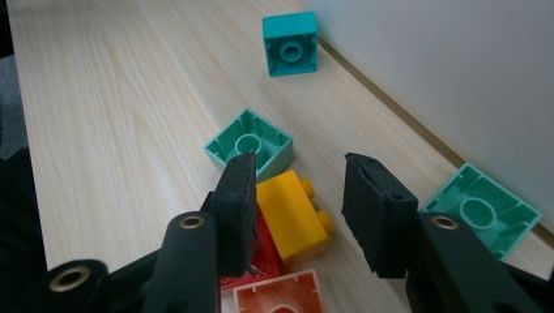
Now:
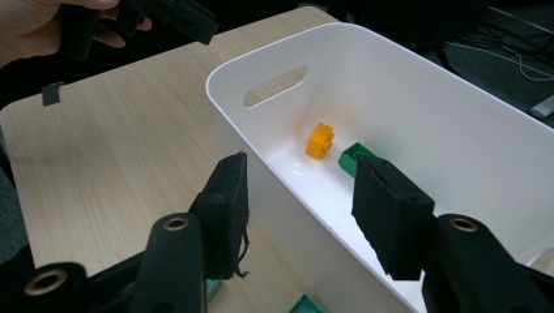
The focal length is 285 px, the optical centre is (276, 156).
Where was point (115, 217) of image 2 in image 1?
[133, 69]
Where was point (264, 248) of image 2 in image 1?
[366, 108]
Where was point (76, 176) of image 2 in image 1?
[85, 26]
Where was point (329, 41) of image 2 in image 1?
out of view
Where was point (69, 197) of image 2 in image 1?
[75, 49]
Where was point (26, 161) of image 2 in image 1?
[26, 11]
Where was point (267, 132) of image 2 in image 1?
out of view
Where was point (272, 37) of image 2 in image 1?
out of view
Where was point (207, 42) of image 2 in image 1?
out of view
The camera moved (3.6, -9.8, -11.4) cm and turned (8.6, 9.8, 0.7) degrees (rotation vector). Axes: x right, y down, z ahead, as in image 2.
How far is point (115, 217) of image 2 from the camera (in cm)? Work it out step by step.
In image 1: (133, 69)
Lens distortion: small
With the camera's turn undone = (133, 69) rotated by (-8.6, -9.8, -0.7) degrees = (71, 110)
Disparity in y = 110 - 217 = -107 px
Pixels from centre = 110 - 156 = -46 px
Depth = (focal length * move down - pixels from centre * move ahead) / disparity = (285 * (-9.8) - (-46) * (-11.4)) / (-107) = (-2793 - 524.4) / (-107) = -3317.4 / (-107) = 31.0 cm
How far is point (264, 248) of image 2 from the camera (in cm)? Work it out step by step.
In image 1: (366, 108)
Lens distortion: small
With the camera's turn undone = (366, 108) rotated by (-8.6, -9.8, -0.7) degrees = (313, 152)
Disparity in y = 152 - 248 = -96 px
Pixels from centre = 152 - 156 = -4 px
Depth = (focal length * move down - pixels from centre * move ahead) / disparity = (285 * (-9.8) - (-4) * (-11.4)) / (-96) = (-2793 - 45.6) / (-96) = -2838.6 / (-96) = 29.6 cm
